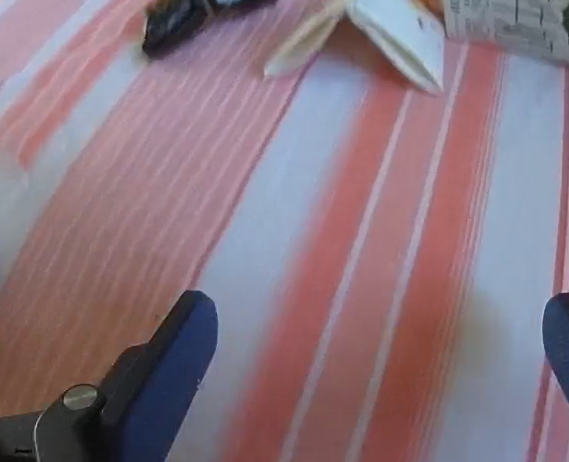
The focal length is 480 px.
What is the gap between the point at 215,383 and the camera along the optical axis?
0.465 feet

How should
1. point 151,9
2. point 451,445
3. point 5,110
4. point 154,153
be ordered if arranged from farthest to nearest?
point 5,110 → point 151,9 → point 154,153 → point 451,445

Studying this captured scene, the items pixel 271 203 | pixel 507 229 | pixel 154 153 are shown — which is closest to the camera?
pixel 507 229

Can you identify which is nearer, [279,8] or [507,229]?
[507,229]

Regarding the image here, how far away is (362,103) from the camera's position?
187 mm

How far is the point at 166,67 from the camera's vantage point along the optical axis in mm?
228

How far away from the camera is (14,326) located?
0.552ft

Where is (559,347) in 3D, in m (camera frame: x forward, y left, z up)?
(0.097, -0.061, -0.029)

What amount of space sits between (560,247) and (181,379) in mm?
116

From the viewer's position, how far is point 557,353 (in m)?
0.097

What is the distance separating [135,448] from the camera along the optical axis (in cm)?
7.7

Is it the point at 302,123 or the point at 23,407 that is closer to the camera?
the point at 23,407

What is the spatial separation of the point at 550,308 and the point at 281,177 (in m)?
0.105

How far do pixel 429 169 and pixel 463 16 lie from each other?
0.077m

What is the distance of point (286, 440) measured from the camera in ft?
0.420

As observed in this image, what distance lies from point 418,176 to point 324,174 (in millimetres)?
34

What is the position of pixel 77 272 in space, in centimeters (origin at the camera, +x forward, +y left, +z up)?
(17.5, 8.0, -1.8)

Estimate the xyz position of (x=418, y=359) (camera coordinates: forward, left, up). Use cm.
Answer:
(13.0, -3.6, -3.7)

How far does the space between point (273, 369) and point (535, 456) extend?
7.8 cm

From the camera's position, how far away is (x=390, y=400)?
127 mm

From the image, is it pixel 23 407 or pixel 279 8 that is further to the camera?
pixel 279 8

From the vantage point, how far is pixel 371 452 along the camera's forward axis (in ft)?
0.396

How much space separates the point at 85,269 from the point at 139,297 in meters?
0.029
